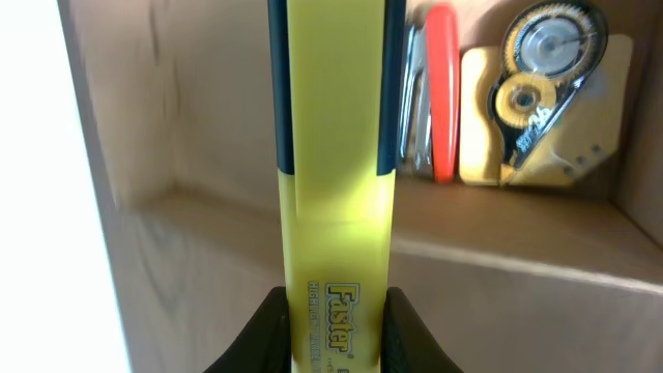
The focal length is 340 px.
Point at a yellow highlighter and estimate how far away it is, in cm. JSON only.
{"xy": [337, 36], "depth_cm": 6.1}
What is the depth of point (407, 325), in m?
0.070
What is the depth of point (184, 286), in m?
0.382
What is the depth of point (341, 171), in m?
0.068
